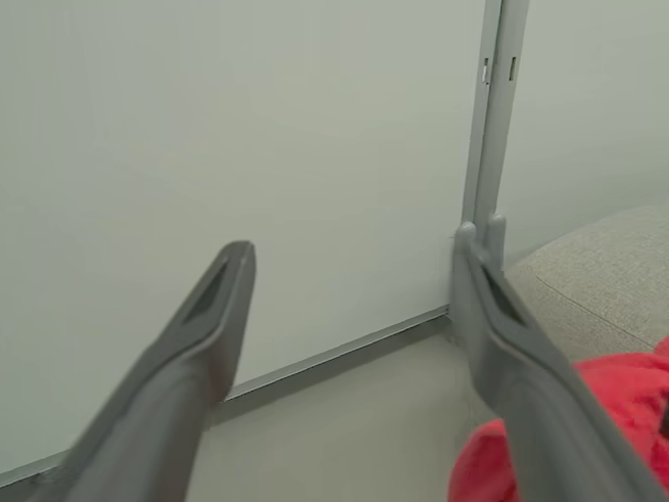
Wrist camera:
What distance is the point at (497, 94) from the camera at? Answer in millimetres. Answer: 742 millimetres from the camera.
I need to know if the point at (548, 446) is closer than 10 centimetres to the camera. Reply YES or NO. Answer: YES
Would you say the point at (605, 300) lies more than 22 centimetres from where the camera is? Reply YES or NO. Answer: YES
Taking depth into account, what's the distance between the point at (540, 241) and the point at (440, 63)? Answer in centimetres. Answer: 44.5 centimetres or so.
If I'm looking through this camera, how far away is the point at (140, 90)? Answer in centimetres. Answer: 48.9 centimetres from the camera.
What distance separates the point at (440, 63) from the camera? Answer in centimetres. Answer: 66.2 centimetres.
